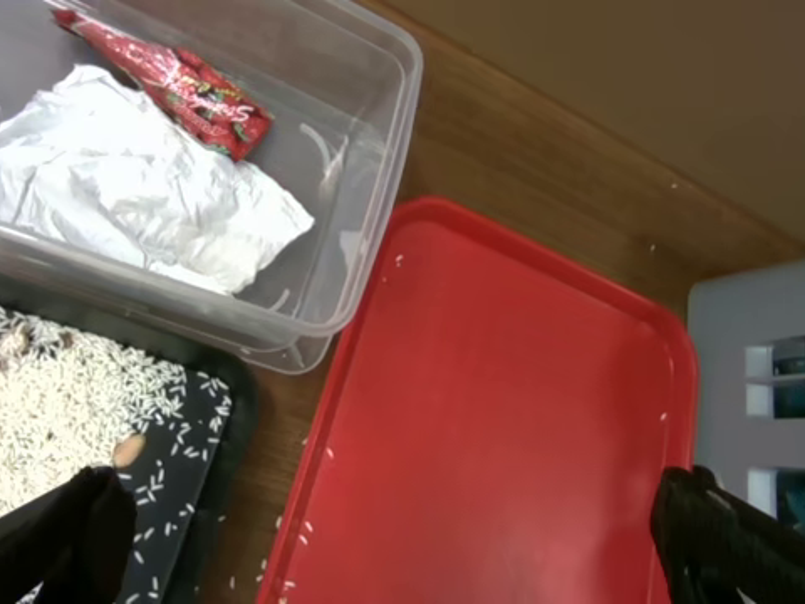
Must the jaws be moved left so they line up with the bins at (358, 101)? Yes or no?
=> yes
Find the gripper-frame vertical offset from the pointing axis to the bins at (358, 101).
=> up 3.3 centimeters
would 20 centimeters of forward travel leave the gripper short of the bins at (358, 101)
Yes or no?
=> yes
